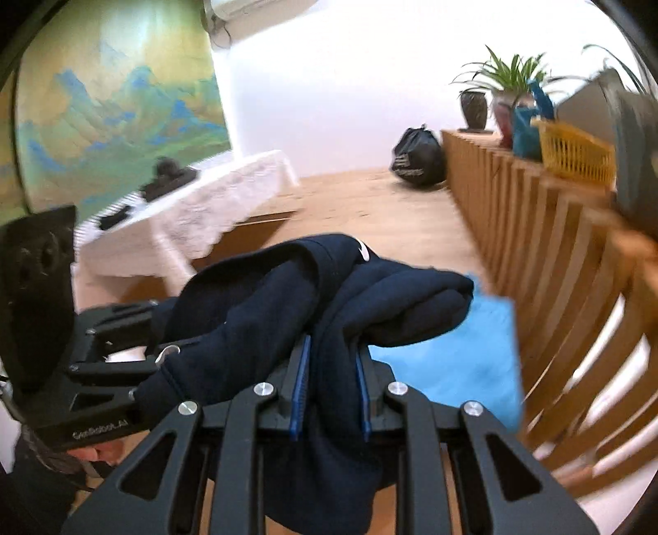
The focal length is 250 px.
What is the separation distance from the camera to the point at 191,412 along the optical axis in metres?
0.060

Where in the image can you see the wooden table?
(391, 214)
